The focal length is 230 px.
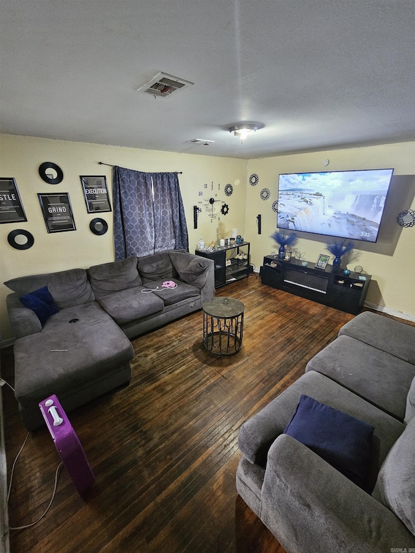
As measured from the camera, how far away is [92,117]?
187cm

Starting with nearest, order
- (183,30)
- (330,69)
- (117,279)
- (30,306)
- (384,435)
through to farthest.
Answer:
(183,30), (330,69), (384,435), (30,306), (117,279)

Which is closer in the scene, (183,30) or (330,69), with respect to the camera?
(183,30)

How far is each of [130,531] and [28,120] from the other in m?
3.08

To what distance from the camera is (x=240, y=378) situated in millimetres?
2371

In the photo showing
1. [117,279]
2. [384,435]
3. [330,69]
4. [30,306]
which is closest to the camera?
[330,69]

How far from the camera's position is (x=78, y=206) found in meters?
3.10

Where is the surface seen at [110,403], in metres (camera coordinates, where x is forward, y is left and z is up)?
(2.11, 0.89, -1.17)

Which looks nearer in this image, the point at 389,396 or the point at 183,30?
the point at 183,30

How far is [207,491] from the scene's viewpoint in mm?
1509

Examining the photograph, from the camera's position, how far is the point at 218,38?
2.89ft

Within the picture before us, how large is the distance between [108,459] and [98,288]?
6.90 ft

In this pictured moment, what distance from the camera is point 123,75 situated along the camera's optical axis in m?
1.16

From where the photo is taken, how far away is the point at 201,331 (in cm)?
316

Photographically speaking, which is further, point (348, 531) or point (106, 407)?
point (106, 407)

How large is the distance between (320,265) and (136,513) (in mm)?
3821

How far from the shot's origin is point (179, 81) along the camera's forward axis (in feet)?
4.05

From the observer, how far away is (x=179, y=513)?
1.40 m

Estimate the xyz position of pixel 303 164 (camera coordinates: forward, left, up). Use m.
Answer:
(4.05, -1.70, 1.98)

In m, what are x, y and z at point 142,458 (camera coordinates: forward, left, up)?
(1.69, 0.48, -1.34)

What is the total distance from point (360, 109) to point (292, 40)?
117cm

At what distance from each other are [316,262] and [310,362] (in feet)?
8.86

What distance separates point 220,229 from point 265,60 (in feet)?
12.6
